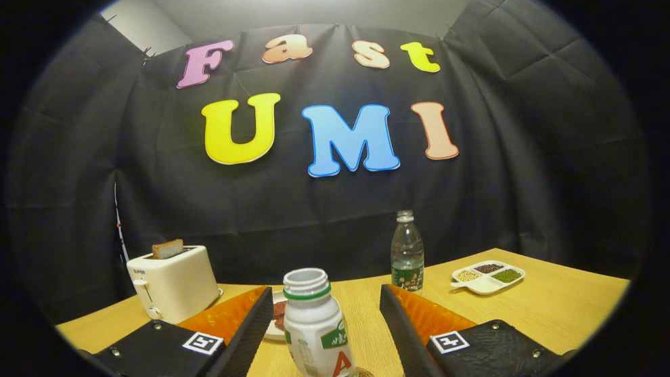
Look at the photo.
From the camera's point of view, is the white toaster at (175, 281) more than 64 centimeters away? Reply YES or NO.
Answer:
NO
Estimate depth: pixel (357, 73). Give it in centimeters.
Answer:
86 centimeters
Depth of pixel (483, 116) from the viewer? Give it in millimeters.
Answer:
832 millimeters
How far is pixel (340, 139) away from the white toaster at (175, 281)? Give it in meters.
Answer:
0.72 meters
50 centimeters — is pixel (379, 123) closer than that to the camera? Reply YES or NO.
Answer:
NO
